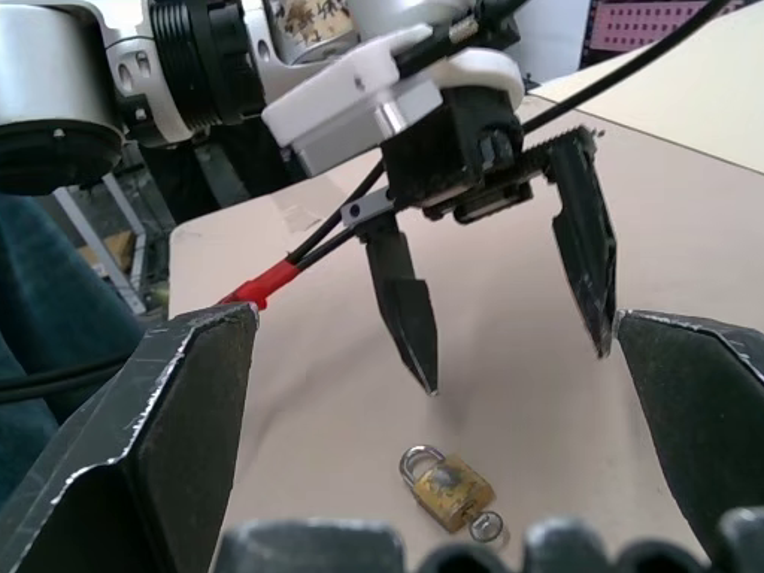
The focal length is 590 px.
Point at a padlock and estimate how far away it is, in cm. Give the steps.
Pixel: (449, 488)
Edges: (430, 515), (475, 471)
Apparent size = √((475 - 430)² + (515 - 471)²) = 63 px
Physical size ≈ 2.3 cm
Distance from the camera = focal length · physical size / apparent size = 590 · 2.3 / 63 = 21.5 cm
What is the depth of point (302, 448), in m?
0.264
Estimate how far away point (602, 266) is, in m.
0.196
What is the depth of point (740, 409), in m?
0.070
